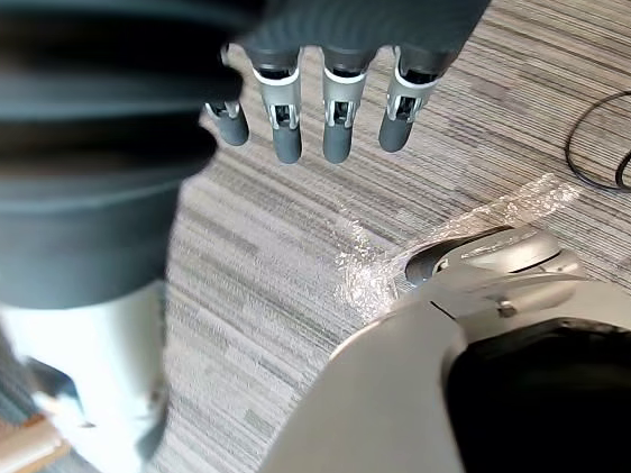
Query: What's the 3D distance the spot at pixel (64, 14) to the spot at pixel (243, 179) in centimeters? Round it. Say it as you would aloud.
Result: Sixty-five centimetres
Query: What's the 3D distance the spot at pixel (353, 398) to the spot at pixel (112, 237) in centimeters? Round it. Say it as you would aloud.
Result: Nine centimetres
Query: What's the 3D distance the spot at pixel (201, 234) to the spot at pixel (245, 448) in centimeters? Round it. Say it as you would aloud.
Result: Forty-one centimetres
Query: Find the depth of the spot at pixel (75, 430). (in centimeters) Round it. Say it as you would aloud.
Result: Eleven centimetres
